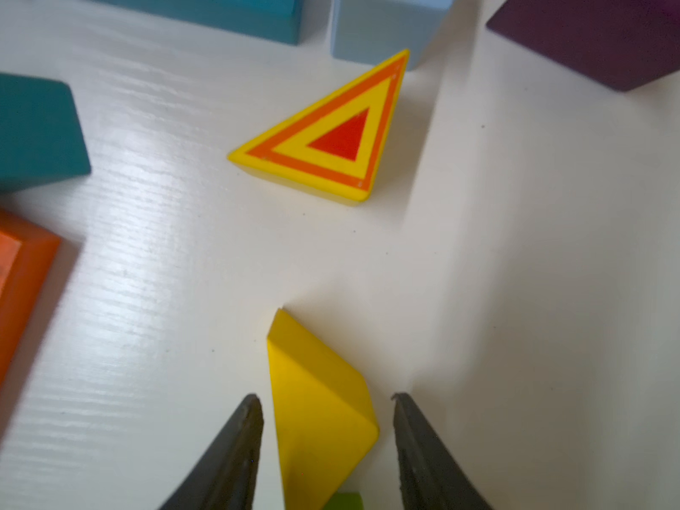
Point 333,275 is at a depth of 10.8 cm.
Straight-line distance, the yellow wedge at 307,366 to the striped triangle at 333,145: 5.9 cm.
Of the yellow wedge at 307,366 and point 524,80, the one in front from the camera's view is the yellow wedge at 307,366.
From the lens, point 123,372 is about 10.2 cm away.
